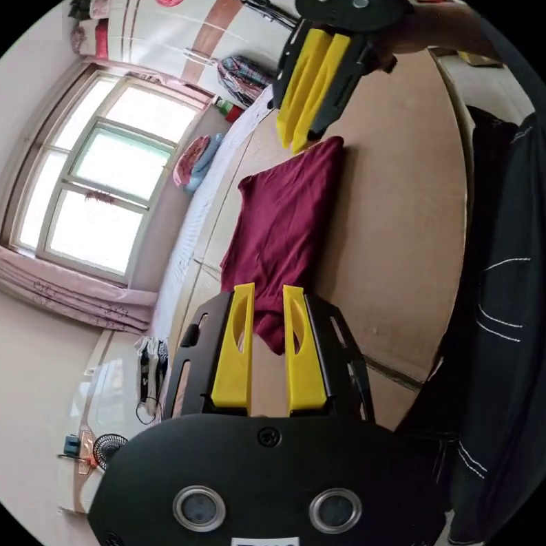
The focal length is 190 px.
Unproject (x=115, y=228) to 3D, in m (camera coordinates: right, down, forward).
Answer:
(-2.418, -0.740, 2.361)

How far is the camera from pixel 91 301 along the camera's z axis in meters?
1.86

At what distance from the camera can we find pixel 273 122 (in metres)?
0.66

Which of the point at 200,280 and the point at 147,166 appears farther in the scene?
the point at 147,166

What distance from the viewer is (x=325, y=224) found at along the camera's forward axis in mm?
278

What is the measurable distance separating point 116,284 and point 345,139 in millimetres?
3296

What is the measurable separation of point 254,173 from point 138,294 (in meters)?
2.52

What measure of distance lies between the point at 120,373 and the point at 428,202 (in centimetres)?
237.3

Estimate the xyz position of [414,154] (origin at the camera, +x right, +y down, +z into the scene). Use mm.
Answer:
(180, -153, 182)

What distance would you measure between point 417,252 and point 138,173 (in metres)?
3.55

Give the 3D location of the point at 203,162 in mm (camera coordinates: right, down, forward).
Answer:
(-823, -1355, 2056)

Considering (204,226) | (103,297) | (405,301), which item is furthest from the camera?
(103,297)

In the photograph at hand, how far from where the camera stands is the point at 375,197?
22.1 cm

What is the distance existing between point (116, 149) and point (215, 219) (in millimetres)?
3156

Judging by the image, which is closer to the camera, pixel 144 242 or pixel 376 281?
pixel 376 281

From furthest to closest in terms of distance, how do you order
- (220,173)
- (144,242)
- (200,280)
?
(144,242), (220,173), (200,280)

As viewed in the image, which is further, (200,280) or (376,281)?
(200,280)

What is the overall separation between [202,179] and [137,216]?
1374mm

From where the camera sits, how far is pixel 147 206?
2570 millimetres

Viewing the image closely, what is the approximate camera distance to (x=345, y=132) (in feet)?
0.97

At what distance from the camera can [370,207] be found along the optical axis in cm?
22.4

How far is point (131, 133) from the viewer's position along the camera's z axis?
2190mm

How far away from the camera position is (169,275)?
202.5 cm
